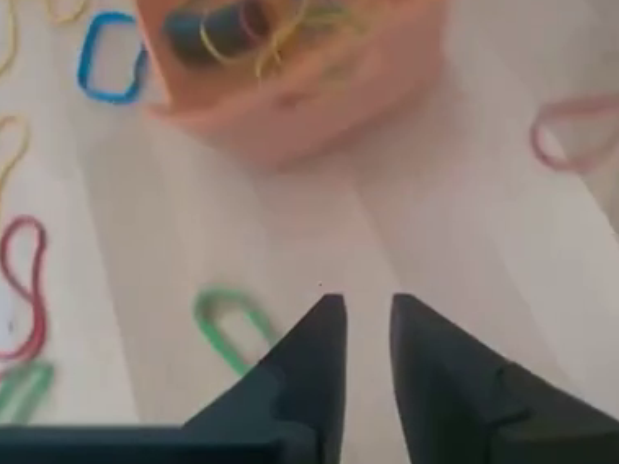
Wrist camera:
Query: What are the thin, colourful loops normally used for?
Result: holding things together
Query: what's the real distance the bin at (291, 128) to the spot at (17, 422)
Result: About 0.209 m.
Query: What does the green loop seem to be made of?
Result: rubber or stretchy elastic
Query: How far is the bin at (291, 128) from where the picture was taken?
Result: About 0.233 m.
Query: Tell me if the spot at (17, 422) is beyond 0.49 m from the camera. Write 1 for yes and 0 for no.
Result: 0
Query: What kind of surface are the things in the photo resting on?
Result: They are on a pale, flat surface that looks like a tabletop.
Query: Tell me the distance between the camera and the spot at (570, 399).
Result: About 0.065 m.
